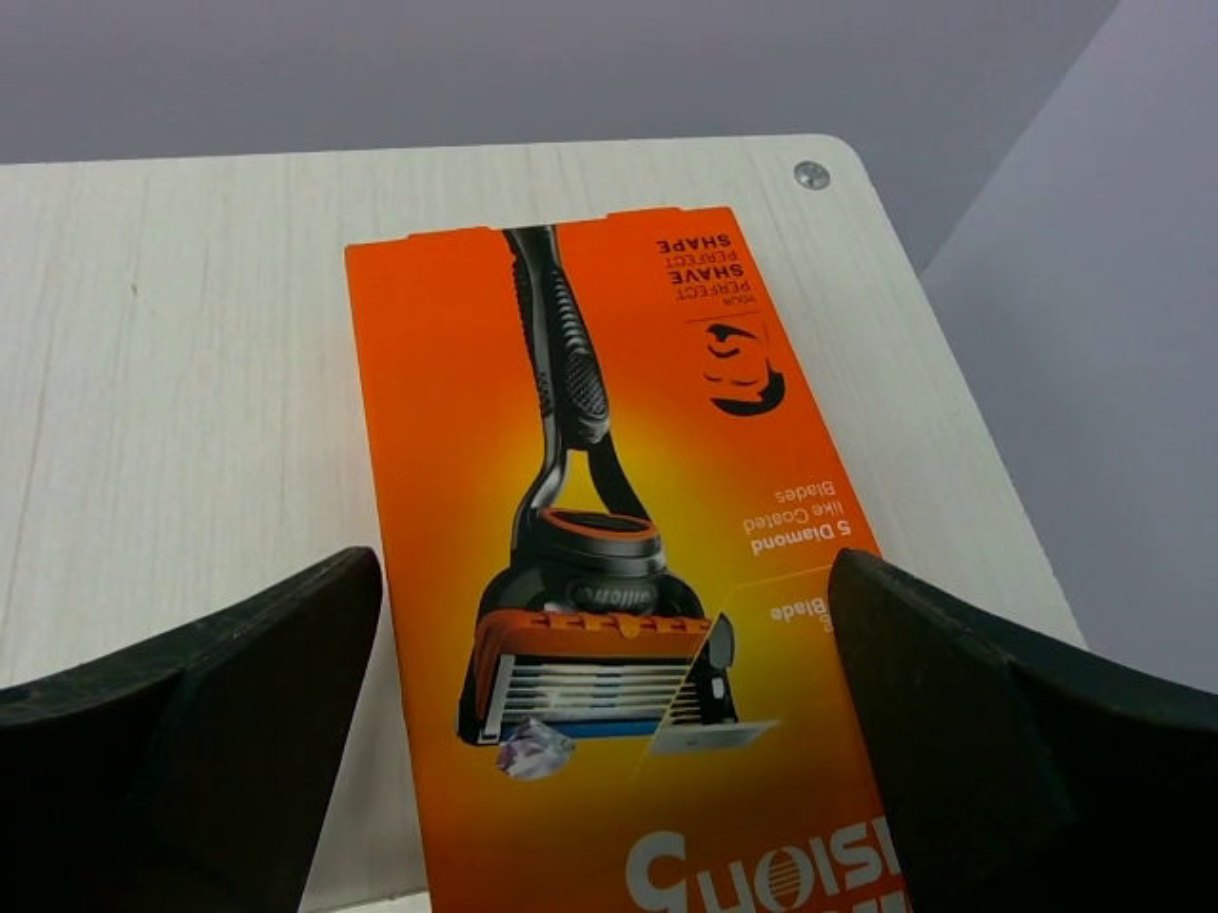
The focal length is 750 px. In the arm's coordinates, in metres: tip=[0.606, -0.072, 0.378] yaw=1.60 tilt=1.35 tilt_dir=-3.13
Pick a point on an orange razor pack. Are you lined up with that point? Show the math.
Orange razor pack: pixel (594, 641)
Going straight down, the gripper lands at: (590, 548)
Offset right in the picture ~ 0.000 m
Offset up in the picture ~ -0.021 m
Picture right, in the arm's axes = (cos(yaw), sin(yaw)) = (cos(1.60), sin(1.60)) = (-0.029, 1.000)
Picture up, in the arm's axes = (-sin(yaw), cos(yaw)) = (-1.000, -0.029)
Move = offset right * picture right + offset up * picture up = 0.000 * (-0.029, 1.000) + (-0.021) * (-1.000, -0.029) = (0.021, 0.001) m
Goal = tip + move = (0.606, -0.072) + (0.021, 0.001) = (0.627, -0.071) m
Distance to move = sqrt(0.021**2 + 0.001**2) = 0.021 m
Lined up (within 0.02 m)? 0.021 >= 0.02, so no
